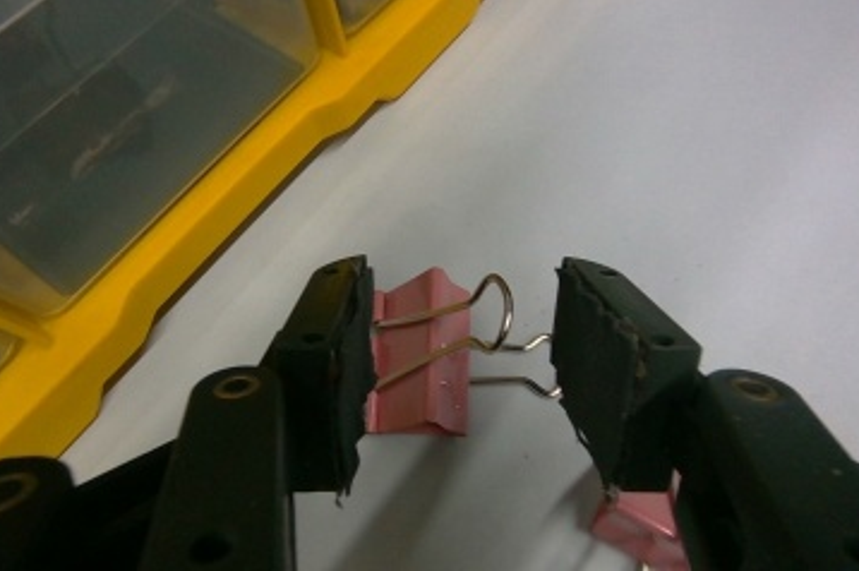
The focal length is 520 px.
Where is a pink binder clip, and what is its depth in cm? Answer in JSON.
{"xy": [423, 339], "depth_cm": 12.6}
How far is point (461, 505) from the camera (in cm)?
13.4
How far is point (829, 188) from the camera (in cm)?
16.0
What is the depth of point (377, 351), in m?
0.13
